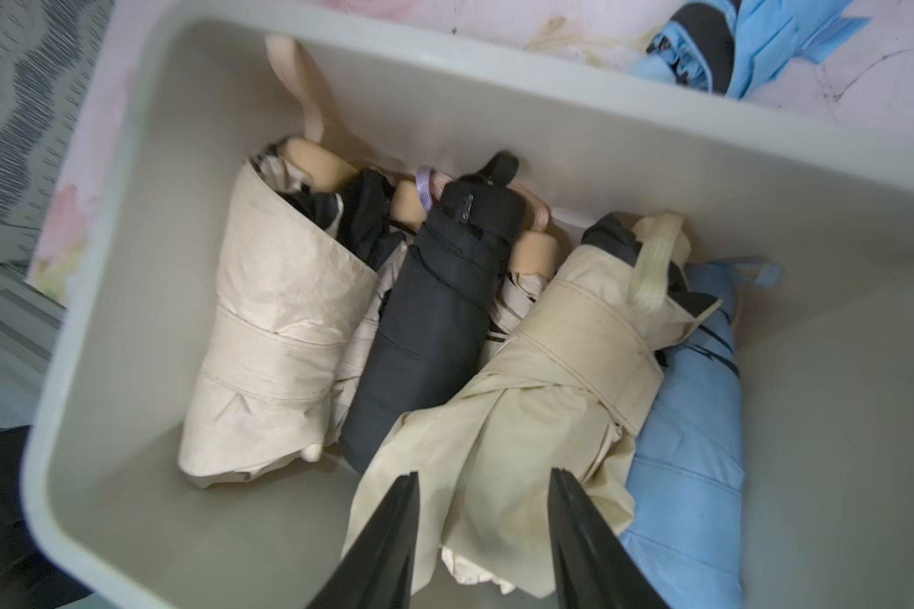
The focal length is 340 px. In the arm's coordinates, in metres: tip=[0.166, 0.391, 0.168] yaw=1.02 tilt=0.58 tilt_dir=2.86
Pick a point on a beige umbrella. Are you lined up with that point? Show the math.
Beige umbrella: pixel (524, 395)
Spot straight below the gripper: (493, 463)
Error right in the picture ≈ 0.010 m
Error up in the picture ≈ 0.019 m
Picture right, in the arm's axes = (cos(yaw), sin(yaw)) = (cos(1.02), sin(1.02)) = (0.523, 0.852)
Picture up, in the arm's axes = (-sin(yaw), cos(yaw)) = (-0.852, 0.523)
Move = error right × picture right + error up × picture up = 0.010 × (0.523, 0.852) + 0.019 × (-0.852, 0.523) = (-0.011, 0.018) m
Target = tip + move = (0.166, 0.391) + (-0.011, 0.018) = (0.155, 0.409) m
Length of the move = √((-0.011)² + 0.018²) = 0.021 m
Lined up (within 0.02 m)? 0.021 ≥ 0.02, so no
